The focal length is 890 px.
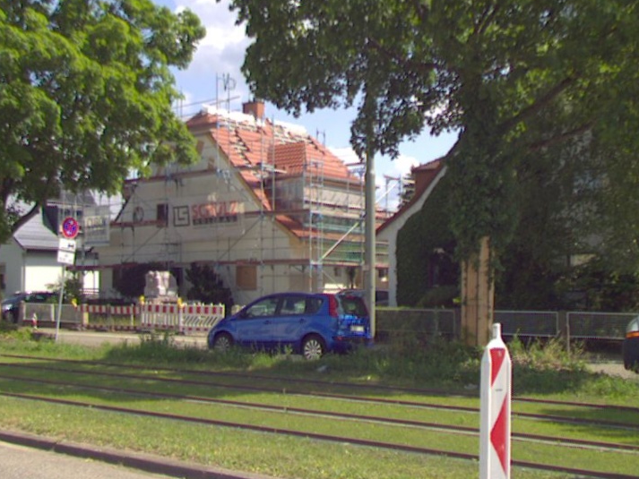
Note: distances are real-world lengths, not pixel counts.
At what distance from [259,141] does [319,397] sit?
31613 millimetres

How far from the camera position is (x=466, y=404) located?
12424mm

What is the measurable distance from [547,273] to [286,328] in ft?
29.0

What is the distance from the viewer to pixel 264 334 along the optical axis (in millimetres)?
19576

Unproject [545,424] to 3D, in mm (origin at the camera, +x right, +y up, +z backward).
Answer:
(2599, -2087, -10455)

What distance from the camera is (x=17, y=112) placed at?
83.8 feet

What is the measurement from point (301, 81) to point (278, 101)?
1.82 m

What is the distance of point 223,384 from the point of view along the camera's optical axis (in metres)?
14.9

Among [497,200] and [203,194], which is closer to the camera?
[497,200]

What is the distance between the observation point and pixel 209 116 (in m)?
42.1

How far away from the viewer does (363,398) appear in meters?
12.9

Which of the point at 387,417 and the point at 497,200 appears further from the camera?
the point at 497,200

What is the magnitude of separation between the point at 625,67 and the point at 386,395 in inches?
299

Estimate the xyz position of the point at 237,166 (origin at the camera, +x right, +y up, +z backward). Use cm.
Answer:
(-372, 314, -3958)

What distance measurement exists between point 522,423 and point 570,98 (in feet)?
36.0

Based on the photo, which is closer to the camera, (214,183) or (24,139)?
(24,139)

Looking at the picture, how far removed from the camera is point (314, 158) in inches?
1630

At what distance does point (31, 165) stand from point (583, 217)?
16548 millimetres

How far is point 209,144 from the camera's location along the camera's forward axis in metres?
40.4

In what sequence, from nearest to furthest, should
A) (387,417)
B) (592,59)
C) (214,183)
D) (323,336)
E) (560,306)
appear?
(387,417)
(592,59)
(323,336)
(560,306)
(214,183)

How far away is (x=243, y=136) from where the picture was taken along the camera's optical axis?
1680 inches

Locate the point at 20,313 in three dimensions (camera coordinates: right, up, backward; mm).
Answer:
(-13329, -3192, -38929)

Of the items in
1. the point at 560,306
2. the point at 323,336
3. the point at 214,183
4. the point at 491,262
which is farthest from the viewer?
the point at 214,183
